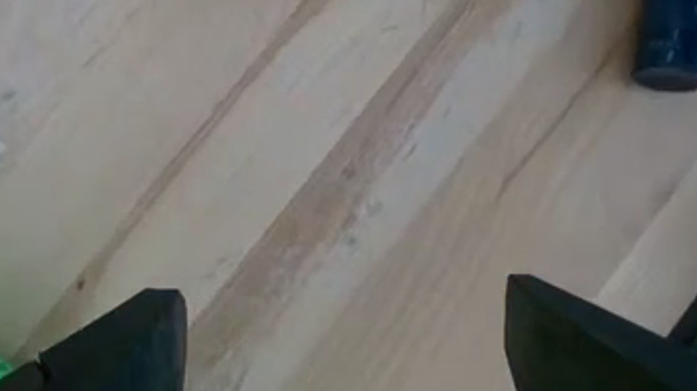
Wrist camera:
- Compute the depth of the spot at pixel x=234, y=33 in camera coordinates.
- 0.25 meters
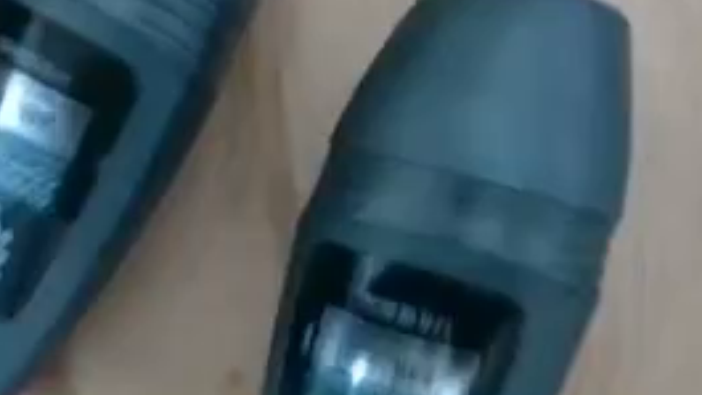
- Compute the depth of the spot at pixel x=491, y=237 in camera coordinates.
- 0.12 meters
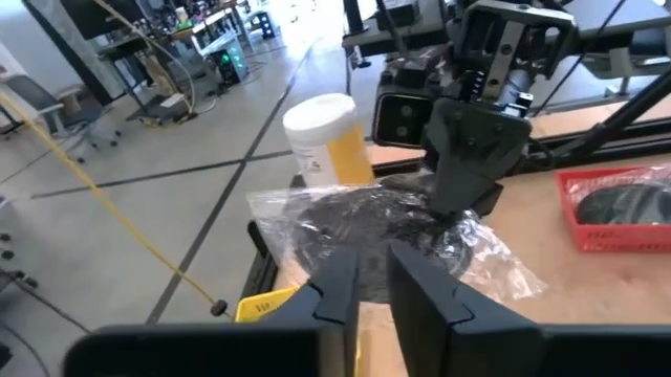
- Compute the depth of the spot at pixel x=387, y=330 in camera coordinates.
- 0.42 meters
